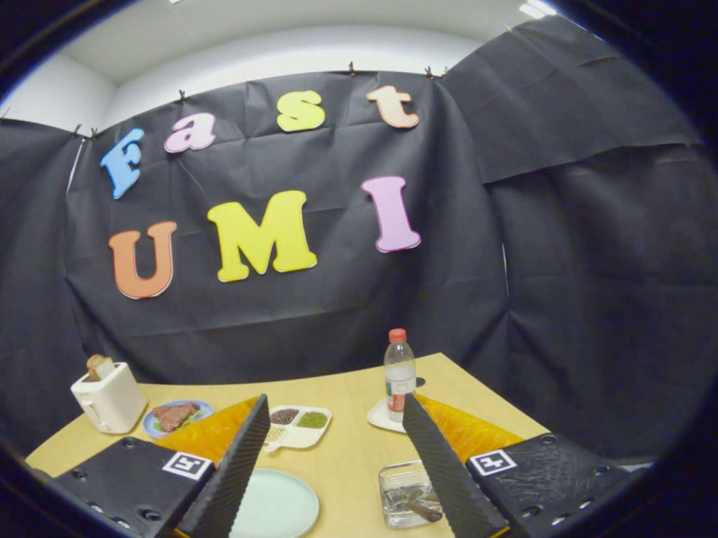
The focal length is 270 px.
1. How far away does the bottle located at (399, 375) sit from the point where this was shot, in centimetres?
46 centimetres
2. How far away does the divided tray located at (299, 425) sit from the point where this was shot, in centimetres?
47 centimetres
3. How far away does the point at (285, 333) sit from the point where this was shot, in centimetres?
89 centimetres
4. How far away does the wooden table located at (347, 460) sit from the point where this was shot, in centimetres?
35 centimetres
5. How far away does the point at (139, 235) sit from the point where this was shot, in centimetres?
77 centimetres
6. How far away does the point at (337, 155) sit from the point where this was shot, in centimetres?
99 centimetres
